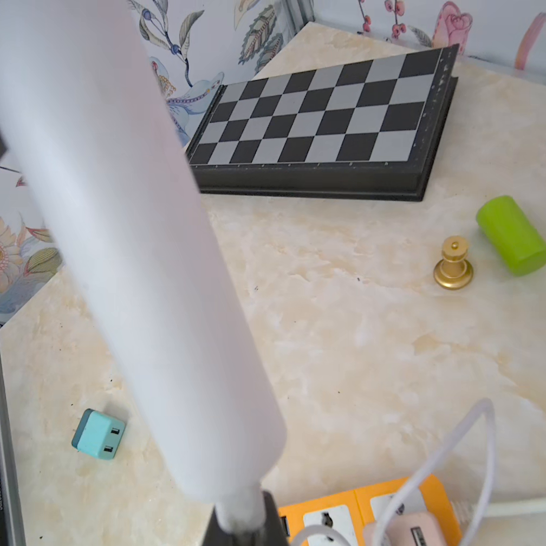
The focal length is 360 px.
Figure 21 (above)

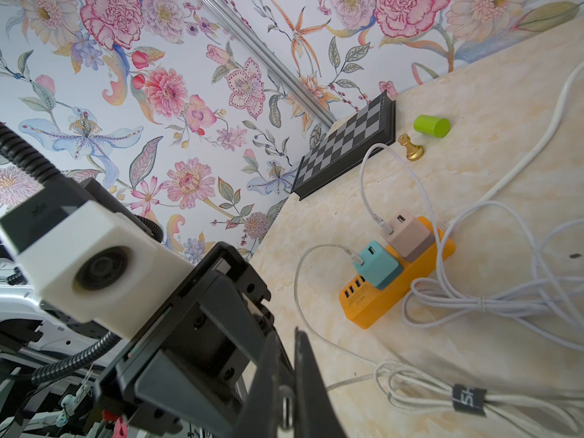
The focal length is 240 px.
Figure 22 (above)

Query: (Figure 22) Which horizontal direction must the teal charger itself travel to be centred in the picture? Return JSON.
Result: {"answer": "left"}
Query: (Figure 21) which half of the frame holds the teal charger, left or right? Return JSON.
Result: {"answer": "left"}
